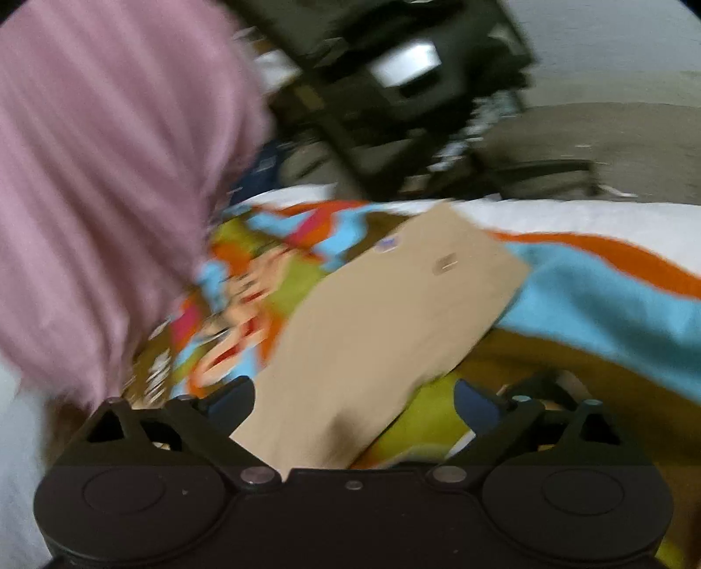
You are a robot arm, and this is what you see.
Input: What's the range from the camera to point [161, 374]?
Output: It's roughly 674 mm from the lens.
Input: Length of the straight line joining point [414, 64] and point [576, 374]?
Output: Around 589 mm, point to point.
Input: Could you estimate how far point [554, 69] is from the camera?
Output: It's 1027 mm away.
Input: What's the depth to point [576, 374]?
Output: It's 124 mm away.
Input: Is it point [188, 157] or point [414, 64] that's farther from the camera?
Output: Point [188, 157] sits farther back.
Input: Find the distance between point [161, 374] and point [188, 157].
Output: That's roughly 791 mm.
